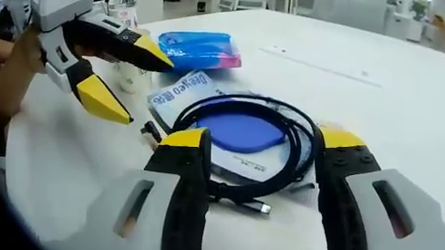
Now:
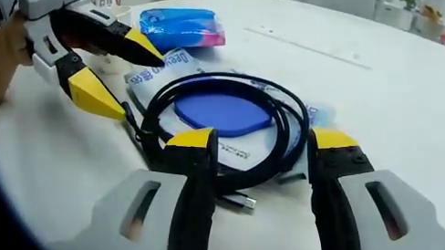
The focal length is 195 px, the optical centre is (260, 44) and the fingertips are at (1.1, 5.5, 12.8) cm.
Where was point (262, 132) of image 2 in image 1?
[276, 148]
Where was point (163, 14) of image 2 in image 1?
[181, 36]
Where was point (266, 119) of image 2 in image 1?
[280, 137]
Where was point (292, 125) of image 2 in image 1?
[303, 142]
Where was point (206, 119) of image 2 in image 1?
[225, 137]
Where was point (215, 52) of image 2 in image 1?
[232, 74]
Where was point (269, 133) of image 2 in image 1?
[283, 149]
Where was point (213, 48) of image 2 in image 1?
[230, 70]
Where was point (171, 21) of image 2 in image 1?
[189, 44]
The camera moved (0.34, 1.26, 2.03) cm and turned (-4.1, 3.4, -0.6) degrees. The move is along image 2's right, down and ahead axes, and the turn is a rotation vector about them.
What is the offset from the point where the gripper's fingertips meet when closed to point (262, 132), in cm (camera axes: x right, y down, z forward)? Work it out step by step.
Match in image 1: (276, 148)
Lens distortion: too large to triangulate
Depth by eye: about 16.0 cm
Right of the camera: about 0.2 cm
Down from the camera: about 7.9 cm
Offset = (right, down, depth) - fingertips = (0.2, 7.9, 16.0) - (1.1, 5.5, 12.8) = (-0.9, 2.4, 3.2) cm
Between the fingers? no
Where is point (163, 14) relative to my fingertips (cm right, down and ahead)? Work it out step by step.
Match in image 1: (181, 36)
Lens distortion: too large to triangulate
Depth by eye: about 28.4 cm
Right of the camera: about -15.6 cm
Down from the camera: about -4.8 cm
Offset = (right, down, depth) - fingertips = (-15.6, -4.8, 28.4) - (1.1, 5.5, 12.8) = (-16.7, -10.3, 15.6) cm
Between the fingers? no
